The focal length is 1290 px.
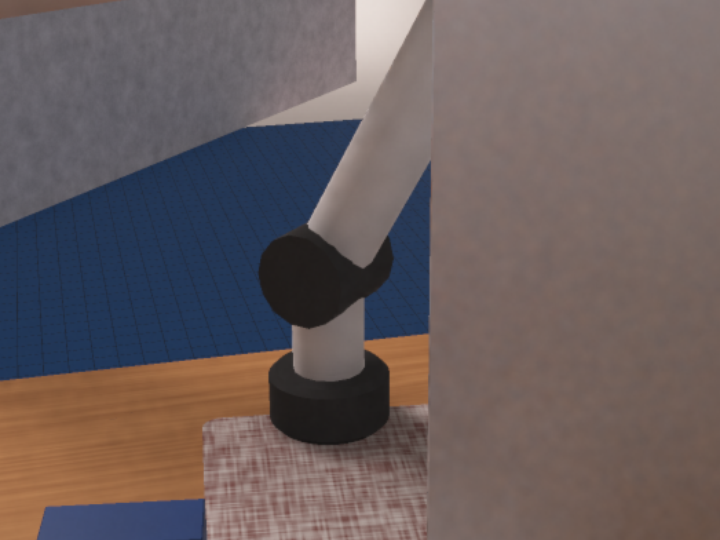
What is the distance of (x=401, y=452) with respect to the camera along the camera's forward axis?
2.383 feet

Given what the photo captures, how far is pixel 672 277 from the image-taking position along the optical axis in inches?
15.14

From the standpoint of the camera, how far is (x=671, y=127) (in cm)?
37.3

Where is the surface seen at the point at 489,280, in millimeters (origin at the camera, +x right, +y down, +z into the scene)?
(47, 4, 471)

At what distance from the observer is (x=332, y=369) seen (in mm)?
730

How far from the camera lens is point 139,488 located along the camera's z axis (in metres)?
0.69

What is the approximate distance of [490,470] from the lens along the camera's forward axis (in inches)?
19.46

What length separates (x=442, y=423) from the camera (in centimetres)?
52.0

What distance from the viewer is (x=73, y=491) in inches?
27.27

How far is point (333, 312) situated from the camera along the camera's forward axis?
2.299 ft
